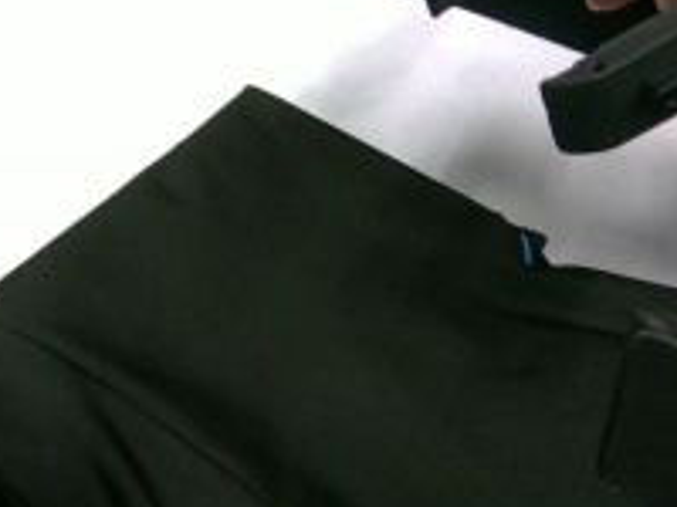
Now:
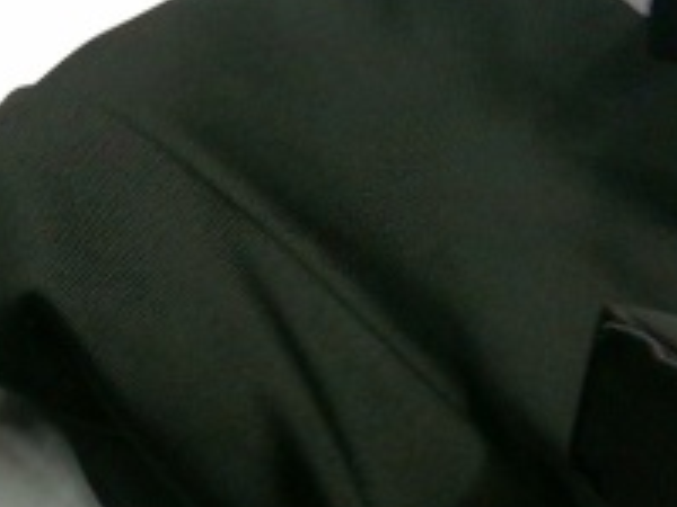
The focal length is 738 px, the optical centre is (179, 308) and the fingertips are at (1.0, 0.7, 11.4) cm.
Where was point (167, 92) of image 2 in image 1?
[48, 307]
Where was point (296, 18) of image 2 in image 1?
[146, 233]
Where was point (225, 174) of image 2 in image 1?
[84, 355]
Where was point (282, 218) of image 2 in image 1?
[124, 376]
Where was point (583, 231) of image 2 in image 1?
[372, 339]
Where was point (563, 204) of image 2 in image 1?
[357, 323]
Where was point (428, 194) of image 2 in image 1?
[245, 337]
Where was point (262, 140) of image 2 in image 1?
[115, 324]
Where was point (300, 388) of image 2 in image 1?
[131, 478]
